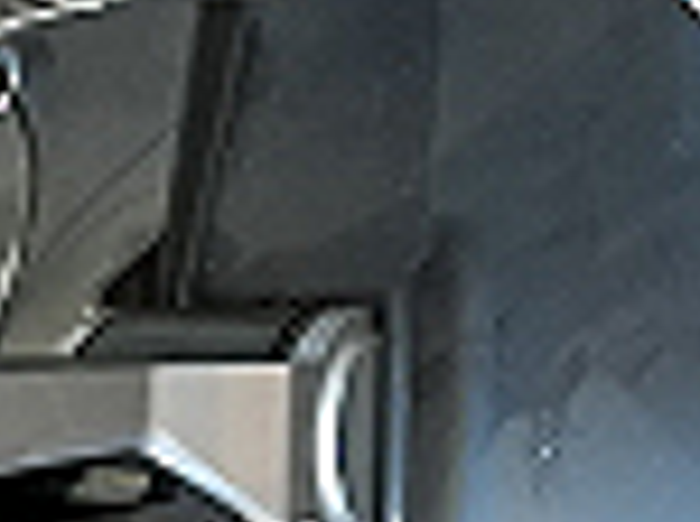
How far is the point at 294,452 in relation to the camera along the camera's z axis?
1.202 ft

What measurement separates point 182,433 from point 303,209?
9.75 inches

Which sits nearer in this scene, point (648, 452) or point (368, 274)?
point (648, 452)

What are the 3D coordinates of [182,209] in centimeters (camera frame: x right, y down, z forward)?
(-11.1, -3.5, 57.3)

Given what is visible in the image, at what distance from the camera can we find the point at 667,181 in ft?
1.320

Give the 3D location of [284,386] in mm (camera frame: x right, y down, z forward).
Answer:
(-27, 55, 364)

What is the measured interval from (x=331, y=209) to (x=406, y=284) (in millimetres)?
95

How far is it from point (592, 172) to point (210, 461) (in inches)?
9.49

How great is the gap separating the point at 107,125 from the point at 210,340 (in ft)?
0.829

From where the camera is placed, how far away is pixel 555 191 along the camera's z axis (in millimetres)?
433

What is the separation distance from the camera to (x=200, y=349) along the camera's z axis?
415 mm

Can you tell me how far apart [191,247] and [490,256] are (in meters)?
0.224

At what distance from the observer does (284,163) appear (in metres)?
0.565

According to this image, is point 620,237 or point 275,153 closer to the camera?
point 620,237

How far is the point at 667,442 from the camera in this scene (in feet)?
1.243

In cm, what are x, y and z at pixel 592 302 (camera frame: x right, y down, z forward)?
(12.6, 2.2, 41.0)

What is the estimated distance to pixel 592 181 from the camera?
423 millimetres

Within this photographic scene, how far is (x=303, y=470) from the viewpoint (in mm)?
370

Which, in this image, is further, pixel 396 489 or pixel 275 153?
pixel 275 153

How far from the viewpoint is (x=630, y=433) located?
1.275 ft

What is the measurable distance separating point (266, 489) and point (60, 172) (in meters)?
0.354
